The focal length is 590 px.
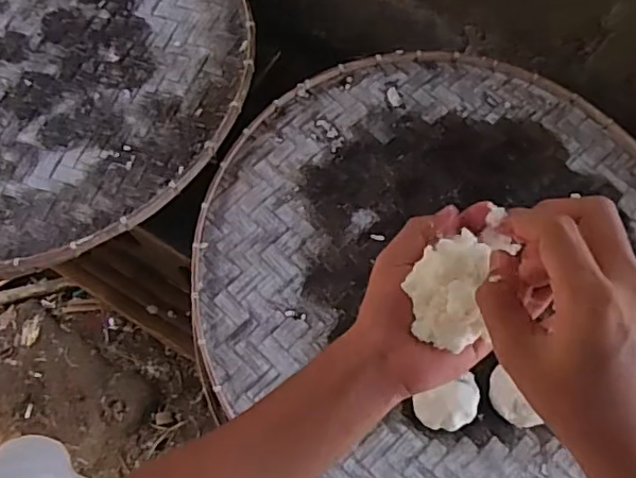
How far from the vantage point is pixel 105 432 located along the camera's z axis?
1.28 metres

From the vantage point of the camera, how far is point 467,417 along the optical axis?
73.4cm

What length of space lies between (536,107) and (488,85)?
0.259 ft

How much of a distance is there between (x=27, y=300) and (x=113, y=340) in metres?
0.23

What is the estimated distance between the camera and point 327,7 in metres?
1.11

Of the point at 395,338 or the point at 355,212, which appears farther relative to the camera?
the point at 355,212

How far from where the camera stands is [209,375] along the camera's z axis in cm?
73.8

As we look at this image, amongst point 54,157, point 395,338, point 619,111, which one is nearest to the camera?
point 395,338

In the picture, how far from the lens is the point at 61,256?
751 mm

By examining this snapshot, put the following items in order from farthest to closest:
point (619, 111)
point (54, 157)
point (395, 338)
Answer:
point (619, 111) → point (54, 157) → point (395, 338)

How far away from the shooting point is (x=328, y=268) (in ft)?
2.66

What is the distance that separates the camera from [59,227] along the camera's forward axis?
0.77m

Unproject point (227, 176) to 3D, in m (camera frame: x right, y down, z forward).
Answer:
(-0.129, -0.087, 0.822)

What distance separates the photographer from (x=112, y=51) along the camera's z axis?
88.4 centimetres

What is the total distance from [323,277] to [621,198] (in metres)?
0.46

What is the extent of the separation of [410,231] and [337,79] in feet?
1.75

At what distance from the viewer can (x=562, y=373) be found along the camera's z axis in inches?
12.61

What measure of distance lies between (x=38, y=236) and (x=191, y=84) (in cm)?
31.3

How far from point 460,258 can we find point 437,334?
0.05 meters

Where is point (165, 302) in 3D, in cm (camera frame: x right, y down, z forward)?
(-27.1, 11.1, 101.9)

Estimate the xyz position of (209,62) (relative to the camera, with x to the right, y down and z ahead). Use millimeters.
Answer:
(-168, -270, 889)
